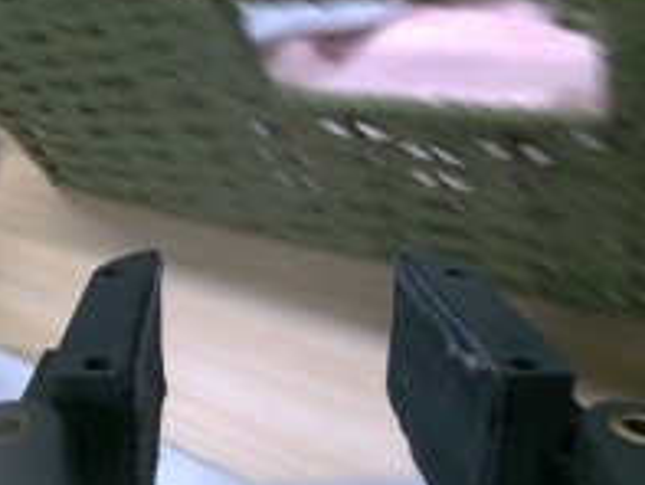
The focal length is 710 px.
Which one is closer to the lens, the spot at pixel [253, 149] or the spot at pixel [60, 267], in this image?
the spot at pixel [253, 149]
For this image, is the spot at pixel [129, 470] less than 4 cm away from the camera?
no
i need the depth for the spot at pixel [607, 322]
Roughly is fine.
20 cm
